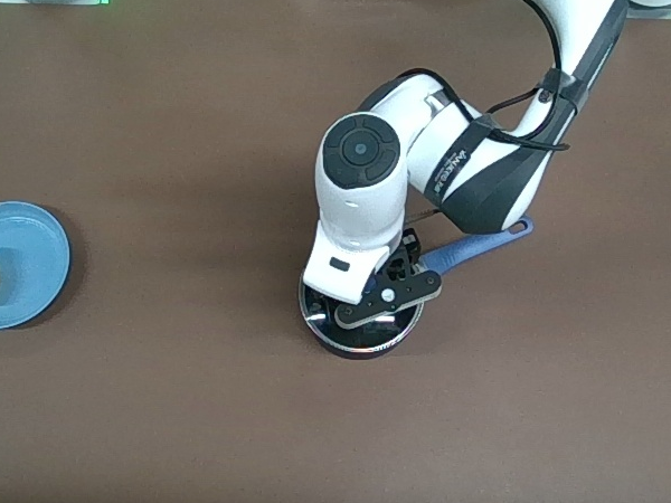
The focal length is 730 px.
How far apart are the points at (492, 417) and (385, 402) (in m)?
0.152
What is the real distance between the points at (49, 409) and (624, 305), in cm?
84.6
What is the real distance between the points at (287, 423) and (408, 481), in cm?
18.5
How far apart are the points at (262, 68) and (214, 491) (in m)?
0.670
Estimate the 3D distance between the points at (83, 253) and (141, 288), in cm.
10.6
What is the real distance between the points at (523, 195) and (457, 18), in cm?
67.6
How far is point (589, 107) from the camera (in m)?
1.190
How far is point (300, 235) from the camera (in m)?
1.121
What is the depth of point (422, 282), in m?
0.777
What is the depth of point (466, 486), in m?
1.000
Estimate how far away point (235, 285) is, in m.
1.097
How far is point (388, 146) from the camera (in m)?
0.628
